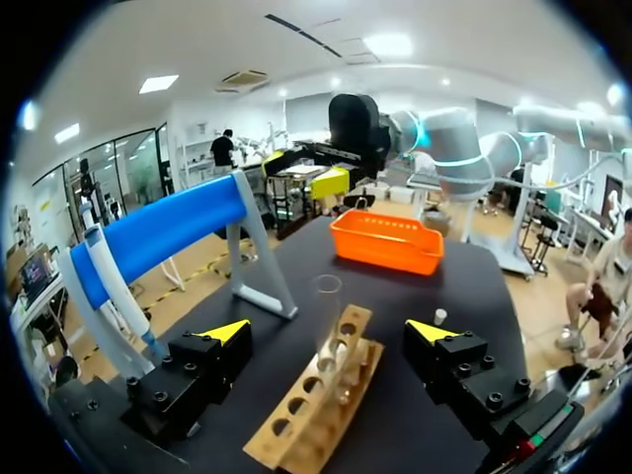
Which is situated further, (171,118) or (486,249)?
(171,118)

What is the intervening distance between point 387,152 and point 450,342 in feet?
0.97

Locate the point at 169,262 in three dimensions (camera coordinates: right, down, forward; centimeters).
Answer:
(-191.8, 18.6, 203.9)

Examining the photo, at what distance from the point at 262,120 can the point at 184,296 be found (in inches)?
209.70

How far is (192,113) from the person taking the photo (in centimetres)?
316.1

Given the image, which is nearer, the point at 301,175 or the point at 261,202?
the point at 261,202

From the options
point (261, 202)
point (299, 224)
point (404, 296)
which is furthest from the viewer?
point (299, 224)

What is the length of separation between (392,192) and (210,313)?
11.812ft

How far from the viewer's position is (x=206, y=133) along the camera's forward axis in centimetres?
366.8

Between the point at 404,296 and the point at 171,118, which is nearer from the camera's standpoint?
the point at 404,296

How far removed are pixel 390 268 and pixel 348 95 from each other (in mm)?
414

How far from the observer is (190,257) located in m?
2.14

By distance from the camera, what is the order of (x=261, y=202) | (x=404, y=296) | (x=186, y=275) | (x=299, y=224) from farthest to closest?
(x=299, y=224) → (x=186, y=275) → (x=261, y=202) → (x=404, y=296)

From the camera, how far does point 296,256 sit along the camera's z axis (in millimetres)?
585

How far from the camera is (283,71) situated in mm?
2909

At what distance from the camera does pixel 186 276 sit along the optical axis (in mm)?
1781

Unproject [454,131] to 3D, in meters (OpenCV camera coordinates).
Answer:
(0.211, -0.189, 0.258)

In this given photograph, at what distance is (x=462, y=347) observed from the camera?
0.06 metres

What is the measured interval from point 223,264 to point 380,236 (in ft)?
6.32

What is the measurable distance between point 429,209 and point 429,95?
139.80 inches

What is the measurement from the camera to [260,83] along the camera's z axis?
3365 mm

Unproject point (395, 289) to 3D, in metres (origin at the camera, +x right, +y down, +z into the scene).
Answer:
(0.155, 0.096, 0.446)

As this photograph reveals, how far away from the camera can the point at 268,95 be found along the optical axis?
4.25 metres
